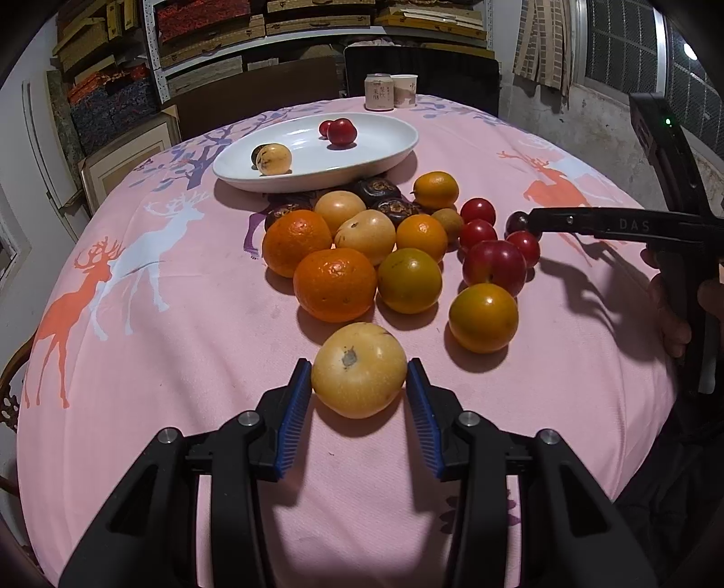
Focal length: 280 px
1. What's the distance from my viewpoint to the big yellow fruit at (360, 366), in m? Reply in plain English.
The camera is 0.109 m from the big yellow fruit at (360, 366).
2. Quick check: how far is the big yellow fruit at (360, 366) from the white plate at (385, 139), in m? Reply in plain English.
Roughly 0.342 m.
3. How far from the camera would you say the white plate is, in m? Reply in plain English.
Maybe 0.342 m.
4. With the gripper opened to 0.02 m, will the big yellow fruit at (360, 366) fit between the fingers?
no
